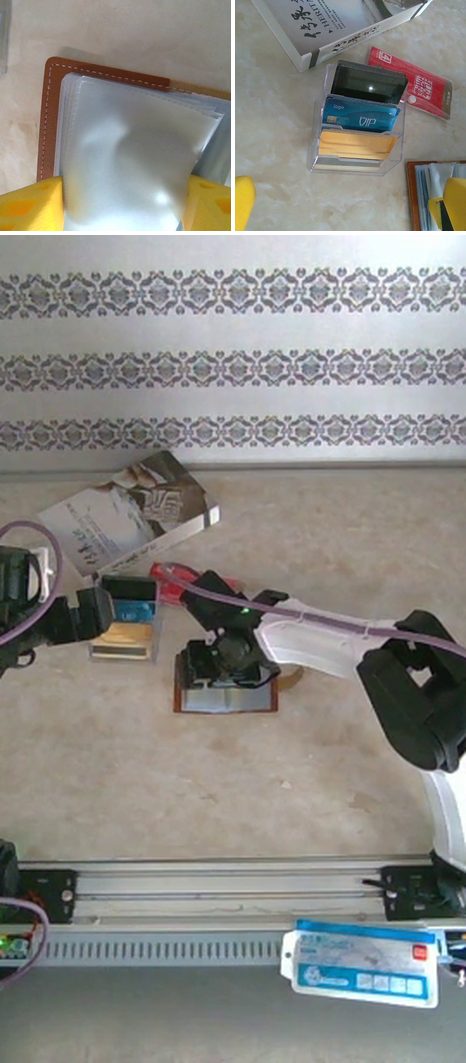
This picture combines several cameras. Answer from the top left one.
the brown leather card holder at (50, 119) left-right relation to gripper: left
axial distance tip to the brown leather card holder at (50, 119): 1 inch
